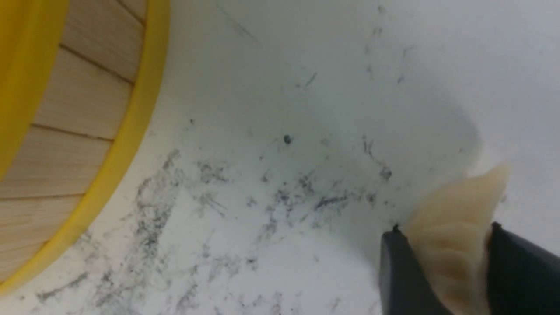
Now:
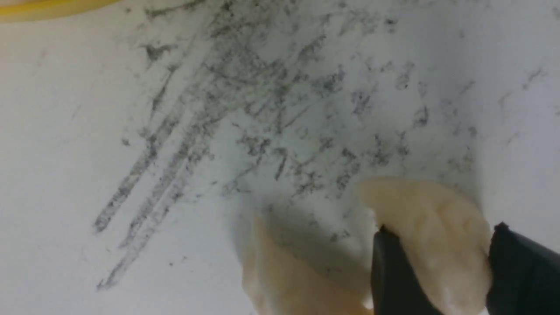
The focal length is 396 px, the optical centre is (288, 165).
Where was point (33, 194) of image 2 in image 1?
out of view
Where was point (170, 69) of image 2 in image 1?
out of view
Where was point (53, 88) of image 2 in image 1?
out of view
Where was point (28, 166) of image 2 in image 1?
out of view
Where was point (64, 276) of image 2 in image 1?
out of view
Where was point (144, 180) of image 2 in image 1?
out of view
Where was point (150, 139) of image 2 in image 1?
out of view
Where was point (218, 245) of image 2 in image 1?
out of view
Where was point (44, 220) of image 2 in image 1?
out of view
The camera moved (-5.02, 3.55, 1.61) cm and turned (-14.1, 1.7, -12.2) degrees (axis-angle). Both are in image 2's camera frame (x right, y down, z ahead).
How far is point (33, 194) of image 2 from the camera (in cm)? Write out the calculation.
In image 1: out of view, so can't triangulate
Depth ≈ 13.7 cm
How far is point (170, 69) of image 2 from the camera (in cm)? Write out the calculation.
In image 1: out of view, so can't triangulate
Depth ≈ 12.9 cm
